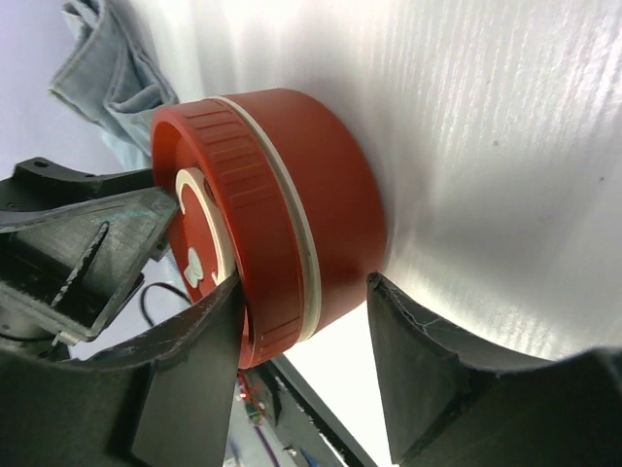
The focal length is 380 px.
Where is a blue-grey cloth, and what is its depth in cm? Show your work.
Pixel: (109, 80)
Edge pixels: (73, 109), (146, 56)
Size in the image = sqrt((146 - 73)^2 + (109 - 56)^2) = 90 px
Physical size ≈ 7.9 cm
Distance = focal length * physical size / size in the image = 380 * 7.9 / 90 = 33.4 cm
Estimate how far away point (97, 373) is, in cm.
4.4
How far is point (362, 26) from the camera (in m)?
0.13
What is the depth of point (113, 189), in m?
0.22
